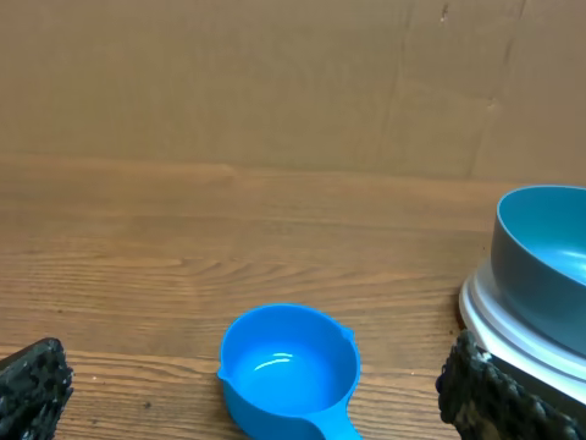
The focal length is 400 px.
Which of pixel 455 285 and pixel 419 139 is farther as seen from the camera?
pixel 419 139

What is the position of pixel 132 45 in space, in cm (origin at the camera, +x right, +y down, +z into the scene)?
(-22.1, -23.9, 52.8)

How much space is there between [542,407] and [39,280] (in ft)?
1.28

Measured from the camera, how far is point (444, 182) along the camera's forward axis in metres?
0.62

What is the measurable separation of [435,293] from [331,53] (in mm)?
347

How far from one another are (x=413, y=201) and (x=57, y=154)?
21.25 inches

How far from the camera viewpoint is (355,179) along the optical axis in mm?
601

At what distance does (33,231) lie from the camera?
413 millimetres

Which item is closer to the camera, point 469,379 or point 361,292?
point 469,379

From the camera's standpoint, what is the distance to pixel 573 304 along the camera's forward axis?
25.9 centimetres

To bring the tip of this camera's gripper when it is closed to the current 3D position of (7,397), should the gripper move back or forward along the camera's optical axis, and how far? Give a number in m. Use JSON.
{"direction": "back", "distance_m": 0.024}

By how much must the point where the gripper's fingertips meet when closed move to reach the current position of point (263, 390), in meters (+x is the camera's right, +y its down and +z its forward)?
(-0.013, 0.083, 0.177)

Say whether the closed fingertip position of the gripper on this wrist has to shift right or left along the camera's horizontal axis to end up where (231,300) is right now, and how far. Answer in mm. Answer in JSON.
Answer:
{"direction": "left", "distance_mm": 48}

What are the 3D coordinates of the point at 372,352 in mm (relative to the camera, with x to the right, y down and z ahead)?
(62, 104, 316)

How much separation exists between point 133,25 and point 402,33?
1.178 ft

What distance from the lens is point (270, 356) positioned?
288 millimetres

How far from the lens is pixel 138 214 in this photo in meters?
0.46

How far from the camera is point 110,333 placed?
304mm

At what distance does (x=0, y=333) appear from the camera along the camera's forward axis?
0.29 m

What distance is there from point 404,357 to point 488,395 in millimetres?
246

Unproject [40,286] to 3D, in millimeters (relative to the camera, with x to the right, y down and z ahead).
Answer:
(-228, 60, 341)

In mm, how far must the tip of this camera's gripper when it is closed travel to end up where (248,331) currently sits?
187

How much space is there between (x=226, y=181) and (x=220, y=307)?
254 millimetres

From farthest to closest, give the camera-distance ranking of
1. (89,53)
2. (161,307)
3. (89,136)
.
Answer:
(89,136)
(89,53)
(161,307)

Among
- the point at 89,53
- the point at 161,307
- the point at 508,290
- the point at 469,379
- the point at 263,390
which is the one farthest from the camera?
the point at 89,53

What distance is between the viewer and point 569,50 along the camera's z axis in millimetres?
556

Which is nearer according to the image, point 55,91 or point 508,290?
point 508,290
